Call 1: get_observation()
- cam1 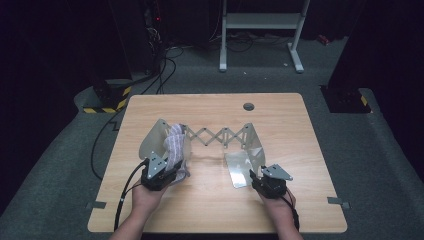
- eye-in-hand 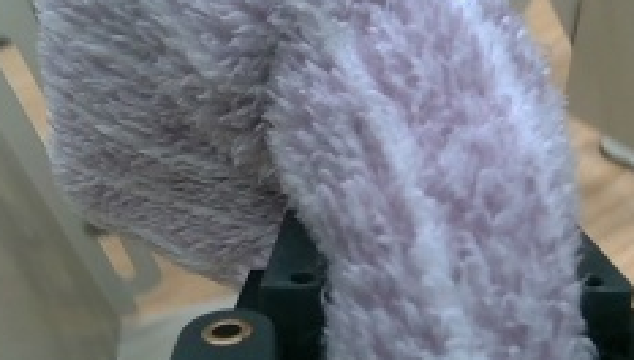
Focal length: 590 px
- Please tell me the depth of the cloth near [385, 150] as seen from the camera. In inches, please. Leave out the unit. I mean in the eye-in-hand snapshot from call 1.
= 3.0
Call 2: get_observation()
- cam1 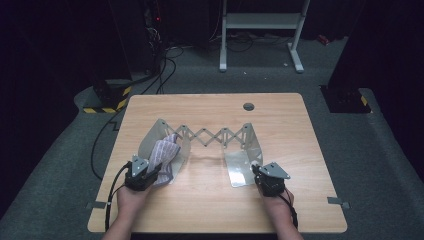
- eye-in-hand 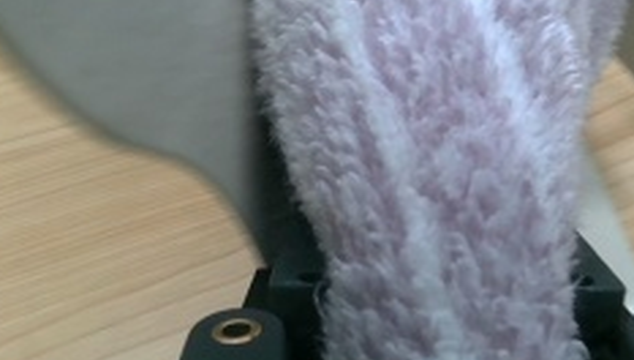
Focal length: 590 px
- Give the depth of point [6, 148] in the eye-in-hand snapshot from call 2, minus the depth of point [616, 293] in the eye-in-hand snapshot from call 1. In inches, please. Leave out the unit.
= 5.8
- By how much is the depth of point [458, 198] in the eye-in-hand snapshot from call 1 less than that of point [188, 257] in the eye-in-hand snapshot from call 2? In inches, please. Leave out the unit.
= 4.1
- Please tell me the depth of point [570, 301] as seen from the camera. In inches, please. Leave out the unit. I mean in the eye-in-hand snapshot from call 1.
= 2.8
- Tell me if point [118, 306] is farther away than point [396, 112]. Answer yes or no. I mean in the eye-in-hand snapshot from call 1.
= yes
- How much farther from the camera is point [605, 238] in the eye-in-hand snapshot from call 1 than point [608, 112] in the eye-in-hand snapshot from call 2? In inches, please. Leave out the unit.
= 1.3
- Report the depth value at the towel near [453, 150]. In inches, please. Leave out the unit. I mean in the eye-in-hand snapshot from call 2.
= 2.9
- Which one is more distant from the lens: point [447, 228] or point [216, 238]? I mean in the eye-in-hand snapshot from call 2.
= point [216, 238]
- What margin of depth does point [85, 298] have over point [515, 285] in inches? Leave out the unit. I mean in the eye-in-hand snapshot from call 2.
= 4.0
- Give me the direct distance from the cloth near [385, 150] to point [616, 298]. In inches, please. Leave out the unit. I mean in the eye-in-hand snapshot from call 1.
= 1.4
